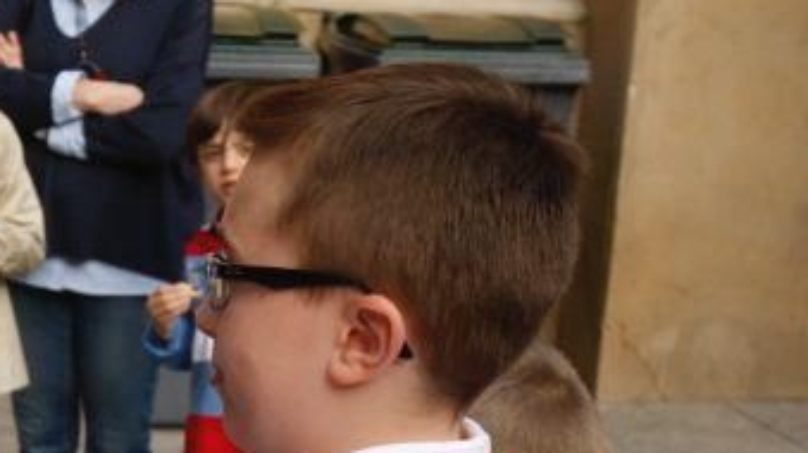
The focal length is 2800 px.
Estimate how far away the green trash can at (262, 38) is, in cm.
932.0
